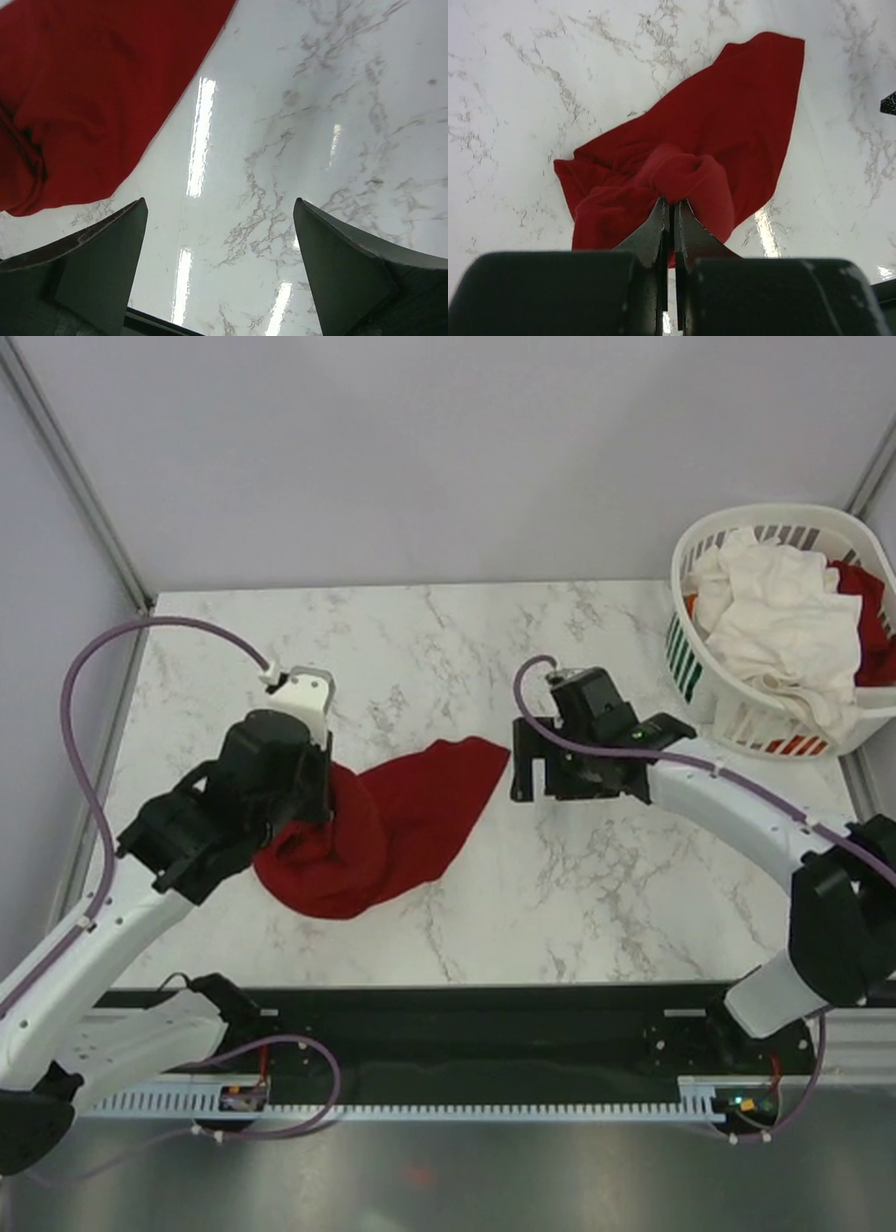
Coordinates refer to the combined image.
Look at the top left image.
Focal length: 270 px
Relative to the end effector, the red t-shirt located at x=91, y=91 falls on the left.
Looking down the gripper's axis, the fingertips are behind the red t-shirt located at x=91, y=91 by 13.5cm.
